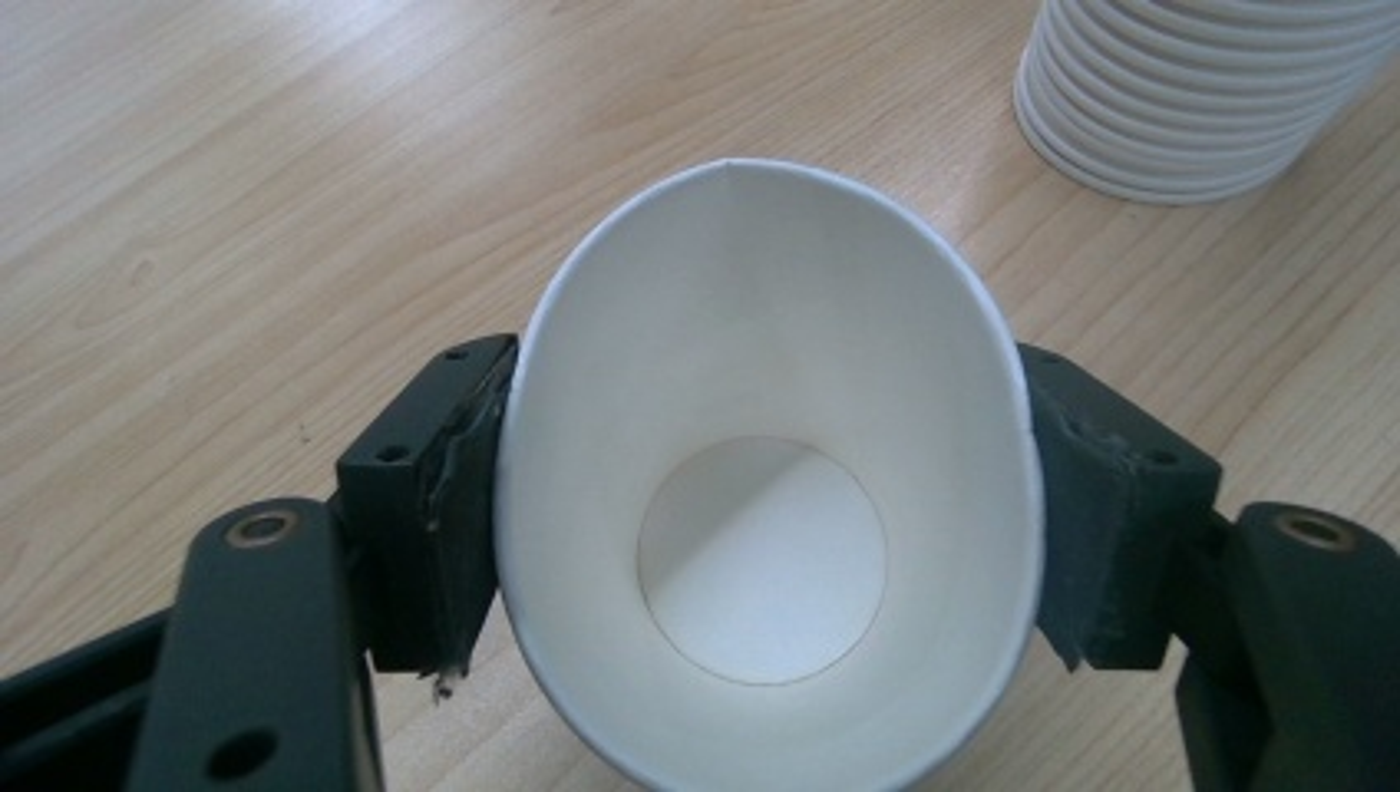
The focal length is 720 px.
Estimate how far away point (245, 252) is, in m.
0.214
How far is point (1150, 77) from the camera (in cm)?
15.3
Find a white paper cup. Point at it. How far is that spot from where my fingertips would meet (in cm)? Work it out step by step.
Where the fingertips would meet: pixel (761, 443), depth ≈ 11.4 cm
White paper cup: pixel (770, 516), depth ≈ 15.2 cm
Ahead = object depth - fingertip depth = 15.2 - 11.4 = 3.8 cm
Right of the fingertips ≈ 0.5 cm
Down from the fingertips ≈ 1.8 cm
Straight-line distance = sqrt(ahead^2 + right^2 + down^2) = sqrt(3.8^2 + 0.5^2 + 1.8^2) = 4.2 cm
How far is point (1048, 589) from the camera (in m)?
0.084
